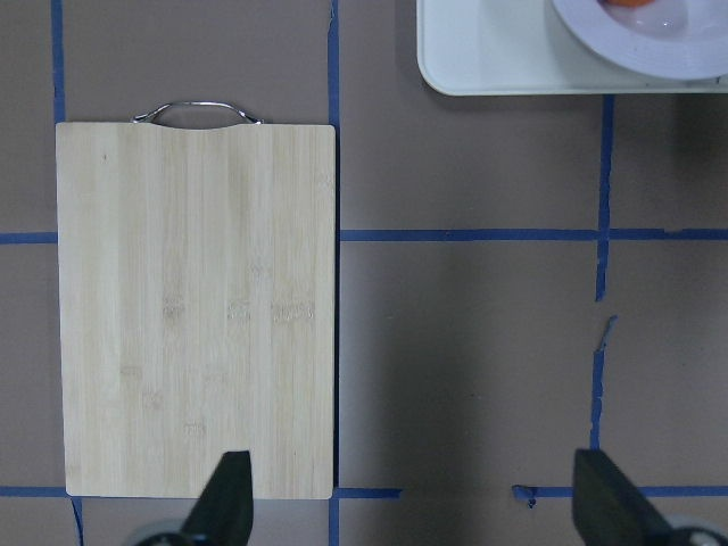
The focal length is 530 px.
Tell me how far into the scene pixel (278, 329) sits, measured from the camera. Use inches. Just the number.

17.9

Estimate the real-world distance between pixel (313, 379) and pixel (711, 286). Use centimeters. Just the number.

36.2

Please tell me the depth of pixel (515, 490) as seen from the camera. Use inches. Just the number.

19.0

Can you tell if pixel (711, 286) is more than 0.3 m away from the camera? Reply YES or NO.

YES

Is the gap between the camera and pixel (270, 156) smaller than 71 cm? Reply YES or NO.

YES

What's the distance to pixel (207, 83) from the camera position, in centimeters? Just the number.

45.3

